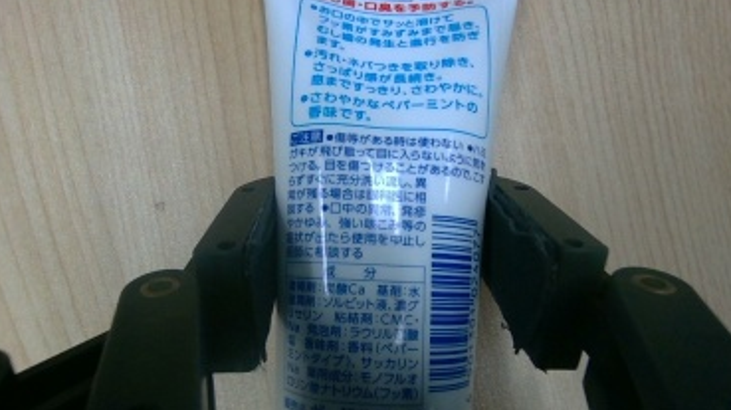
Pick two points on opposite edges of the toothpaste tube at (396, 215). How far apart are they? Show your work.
True size ≈ 4.1 cm
Edge pixels: (278, 215), (484, 215)
Apparent size = 484 - 278 = 206 px
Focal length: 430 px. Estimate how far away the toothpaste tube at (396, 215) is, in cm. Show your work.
Distance = focal length × true size / apparent size = 430 × 4.1 / 206 = 8.6 cm
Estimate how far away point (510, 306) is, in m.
0.08
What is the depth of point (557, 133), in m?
0.11
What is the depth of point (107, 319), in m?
0.11
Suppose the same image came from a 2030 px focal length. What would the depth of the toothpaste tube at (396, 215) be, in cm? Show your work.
Distance = focal length × true size / apparent size = 2030 × 4.1 / 206 = 40.4 cm
